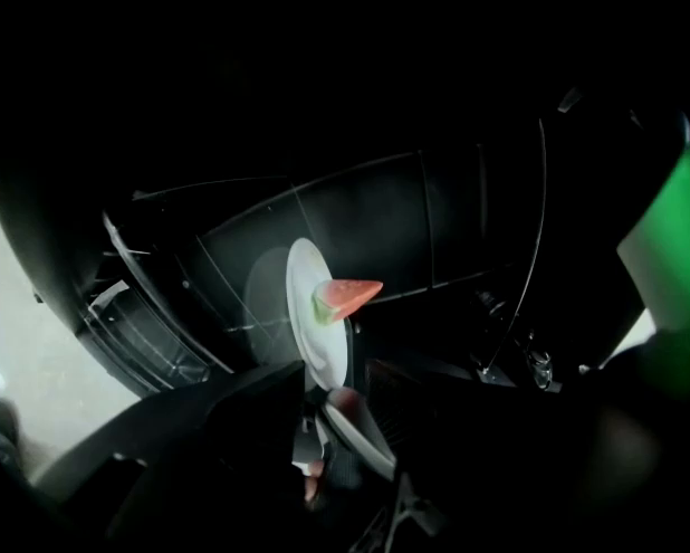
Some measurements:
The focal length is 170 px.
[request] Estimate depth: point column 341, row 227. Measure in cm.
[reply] 29.8 cm from the camera.
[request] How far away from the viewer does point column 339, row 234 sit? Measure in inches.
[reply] The depth is 12.0 in.
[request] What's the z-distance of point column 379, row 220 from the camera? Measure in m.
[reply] That's 0.290 m.
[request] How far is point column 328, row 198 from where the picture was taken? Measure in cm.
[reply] Maybe 27.3 cm.
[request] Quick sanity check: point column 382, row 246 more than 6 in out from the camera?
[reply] Yep
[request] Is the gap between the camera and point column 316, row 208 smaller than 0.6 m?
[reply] Yep
